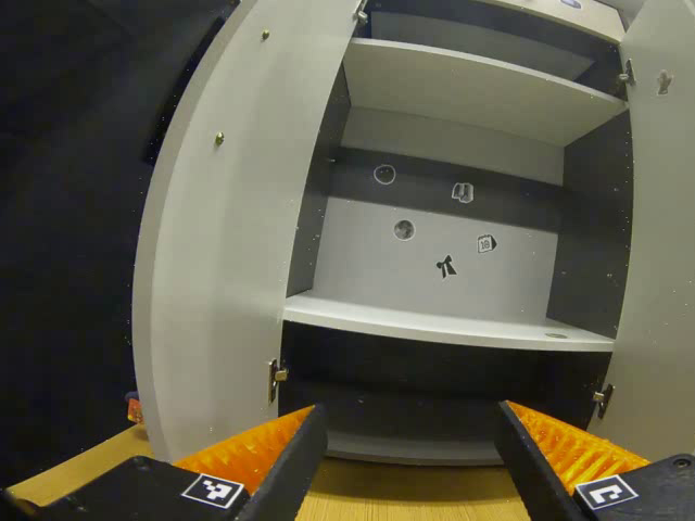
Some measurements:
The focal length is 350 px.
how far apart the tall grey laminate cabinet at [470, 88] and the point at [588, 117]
Straight line: 218 millimeters.
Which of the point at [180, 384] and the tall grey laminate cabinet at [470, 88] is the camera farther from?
The tall grey laminate cabinet at [470, 88] is more distant.
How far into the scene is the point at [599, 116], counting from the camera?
Estimated at 425 millimeters.
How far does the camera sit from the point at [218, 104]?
Maybe 162 millimeters.
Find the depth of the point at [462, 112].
It's about 569 millimeters away.
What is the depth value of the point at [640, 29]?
Roughly 272 millimeters from the viewpoint.
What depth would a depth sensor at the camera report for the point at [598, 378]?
It's about 381 millimeters away.
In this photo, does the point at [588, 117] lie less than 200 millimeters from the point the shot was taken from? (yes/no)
No
